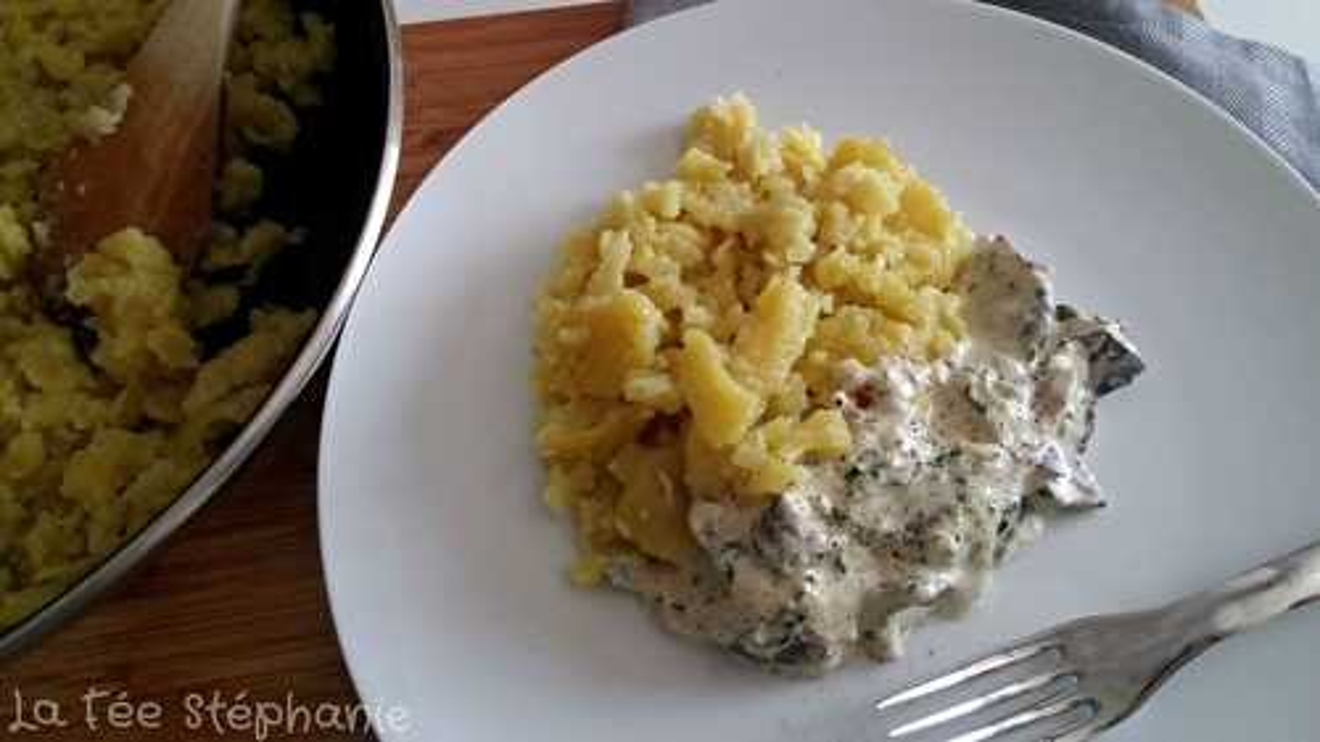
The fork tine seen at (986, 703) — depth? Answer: 50.5 cm
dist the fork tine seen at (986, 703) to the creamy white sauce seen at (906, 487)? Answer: 5.6 cm
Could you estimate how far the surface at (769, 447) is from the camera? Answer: 51.0 cm
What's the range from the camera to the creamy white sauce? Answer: 51.9 cm
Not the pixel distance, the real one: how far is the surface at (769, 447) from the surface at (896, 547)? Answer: 4.1 cm
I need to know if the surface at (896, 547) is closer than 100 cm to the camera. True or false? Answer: true
